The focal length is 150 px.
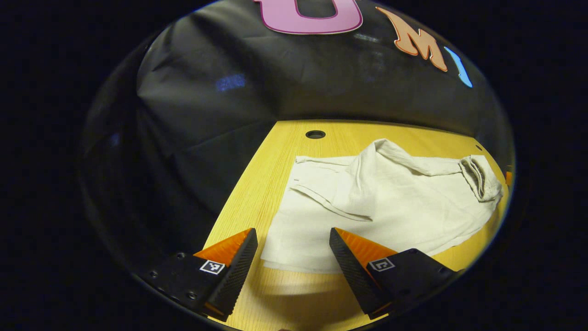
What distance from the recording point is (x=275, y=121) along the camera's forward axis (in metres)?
0.46

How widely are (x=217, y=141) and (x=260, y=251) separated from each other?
46.5cm

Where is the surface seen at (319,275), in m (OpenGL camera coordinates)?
(0.025, -0.117, -0.105)

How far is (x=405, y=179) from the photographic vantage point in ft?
0.60

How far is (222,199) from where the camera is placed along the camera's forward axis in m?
0.59

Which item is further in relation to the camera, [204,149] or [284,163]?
[204,149]

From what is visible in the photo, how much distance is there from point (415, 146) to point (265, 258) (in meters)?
0.45

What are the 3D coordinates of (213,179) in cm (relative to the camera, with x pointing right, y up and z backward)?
(-33.8, -5.2, -55.7)

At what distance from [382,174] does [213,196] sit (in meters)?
0.62

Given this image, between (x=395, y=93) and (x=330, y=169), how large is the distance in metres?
0.39

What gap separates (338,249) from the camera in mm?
111

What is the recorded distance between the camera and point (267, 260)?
4.90 inches

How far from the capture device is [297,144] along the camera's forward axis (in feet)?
1.13

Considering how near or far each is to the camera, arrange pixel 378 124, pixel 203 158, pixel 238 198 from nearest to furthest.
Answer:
pixel 238 198 < pixel 378 124 < pixel 203 158

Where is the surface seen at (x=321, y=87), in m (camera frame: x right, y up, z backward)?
(0.081, 0.268, -0.358)

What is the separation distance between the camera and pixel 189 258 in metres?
0.06

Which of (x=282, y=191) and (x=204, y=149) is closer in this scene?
(x=282, y=191)

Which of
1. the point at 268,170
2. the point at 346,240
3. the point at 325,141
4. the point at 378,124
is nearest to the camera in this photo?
the point at 346,240

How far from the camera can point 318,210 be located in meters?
0.18

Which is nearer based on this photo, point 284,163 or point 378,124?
point 284,163

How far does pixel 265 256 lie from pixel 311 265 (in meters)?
0.05

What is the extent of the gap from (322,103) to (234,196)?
383 millimetres

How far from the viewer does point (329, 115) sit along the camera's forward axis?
17.35 inches
